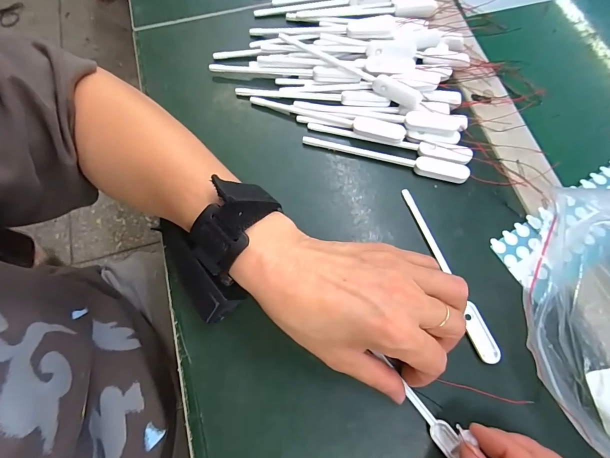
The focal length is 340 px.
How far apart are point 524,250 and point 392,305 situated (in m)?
0.157

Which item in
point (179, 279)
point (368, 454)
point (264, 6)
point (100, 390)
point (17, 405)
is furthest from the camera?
point (264, 6)

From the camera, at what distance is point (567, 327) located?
0.242 meters

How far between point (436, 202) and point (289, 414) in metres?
0.205

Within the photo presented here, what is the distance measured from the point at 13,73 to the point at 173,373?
12.79 inches

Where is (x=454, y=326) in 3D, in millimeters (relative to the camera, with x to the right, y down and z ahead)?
(91, 60, 210)

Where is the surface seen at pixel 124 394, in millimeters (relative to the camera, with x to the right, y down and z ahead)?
(-168, 154, 321)

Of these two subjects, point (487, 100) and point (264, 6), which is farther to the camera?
point (264, 6)

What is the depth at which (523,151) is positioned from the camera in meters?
0.306

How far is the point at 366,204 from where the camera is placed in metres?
0.294

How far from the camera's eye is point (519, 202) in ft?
0.961

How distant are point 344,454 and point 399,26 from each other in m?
0.362

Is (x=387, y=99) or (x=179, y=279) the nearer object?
(x=179, y=279)

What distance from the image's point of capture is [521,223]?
28.6cm

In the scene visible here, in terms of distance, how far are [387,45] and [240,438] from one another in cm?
34.5

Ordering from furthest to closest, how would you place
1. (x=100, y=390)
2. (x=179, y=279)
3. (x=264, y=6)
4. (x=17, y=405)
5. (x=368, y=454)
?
(x=264, y=6) → (x=100, y=390) → (x=179, y=279) → (x=368, y=454) → (x=17, y=405)

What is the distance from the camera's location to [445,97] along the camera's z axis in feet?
1.029

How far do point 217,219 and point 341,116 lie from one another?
0.169 m

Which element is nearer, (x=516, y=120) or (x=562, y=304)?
(x=562, y=304)

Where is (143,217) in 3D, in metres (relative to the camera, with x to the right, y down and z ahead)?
(-0.498, -0.036, 1.059)

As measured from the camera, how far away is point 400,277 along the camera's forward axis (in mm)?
203

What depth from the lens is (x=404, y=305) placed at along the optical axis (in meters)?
0.193

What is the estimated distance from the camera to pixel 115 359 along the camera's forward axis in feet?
1.090
